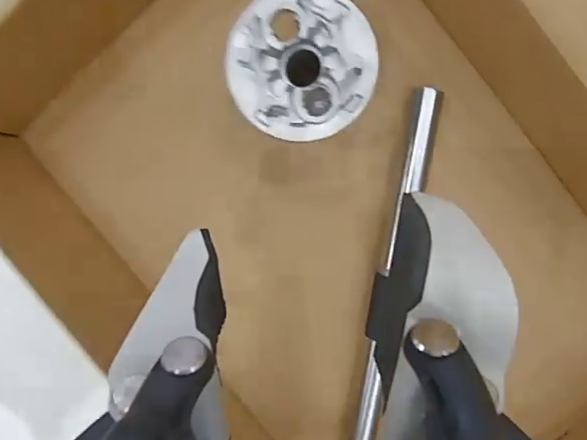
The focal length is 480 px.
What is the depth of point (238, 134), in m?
0.24
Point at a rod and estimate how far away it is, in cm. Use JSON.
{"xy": [424, 111], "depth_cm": 21.8}
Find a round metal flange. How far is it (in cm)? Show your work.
Pixel: (300, 59)
Opposite edges: (225, 61), (378, 61)
Size in pixels = 378 − 225 = 153 px
True size ≈ 5.8 cm
Distance = focal length × true size ÷ size in pixels = 480 × 5.8 ÷ 153 = 18.2 cm
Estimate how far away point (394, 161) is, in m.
0.24
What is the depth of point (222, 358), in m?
0.26
